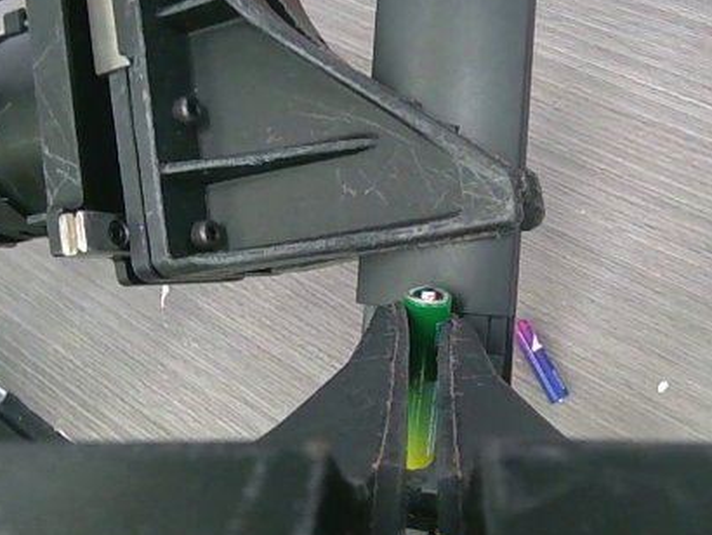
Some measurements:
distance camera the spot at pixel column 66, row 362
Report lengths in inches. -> approx. 16.5 inches
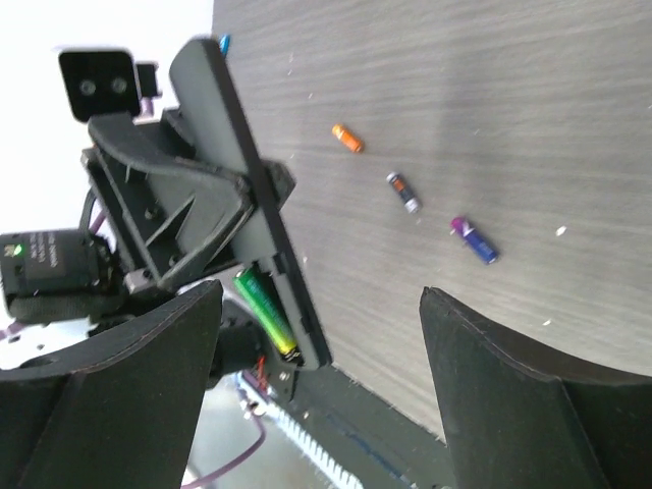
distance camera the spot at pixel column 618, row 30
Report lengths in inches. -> approx. 9.1 inches
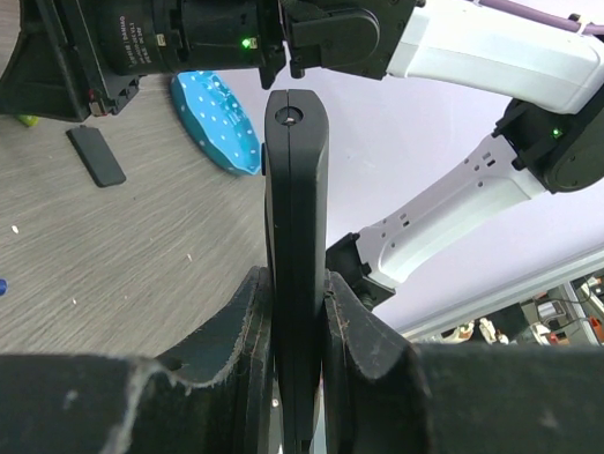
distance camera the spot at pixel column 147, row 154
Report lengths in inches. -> approx. 19.2 inches
